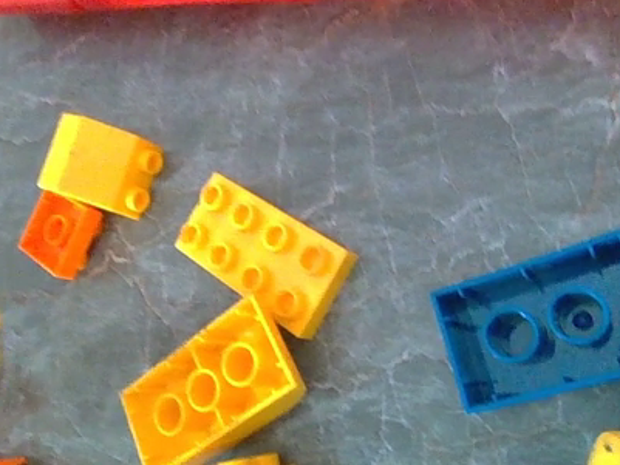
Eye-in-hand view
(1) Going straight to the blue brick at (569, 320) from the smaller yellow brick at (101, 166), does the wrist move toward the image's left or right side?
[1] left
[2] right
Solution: [2] right
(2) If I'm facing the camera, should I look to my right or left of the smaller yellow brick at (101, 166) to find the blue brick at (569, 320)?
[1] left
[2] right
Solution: [1] left
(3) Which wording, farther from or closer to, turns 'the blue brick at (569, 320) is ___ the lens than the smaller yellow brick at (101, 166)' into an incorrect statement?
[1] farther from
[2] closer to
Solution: [1] farther from
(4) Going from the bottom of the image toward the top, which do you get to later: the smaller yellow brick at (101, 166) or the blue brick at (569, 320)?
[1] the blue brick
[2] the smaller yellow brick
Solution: [2] the smaller yellow brick
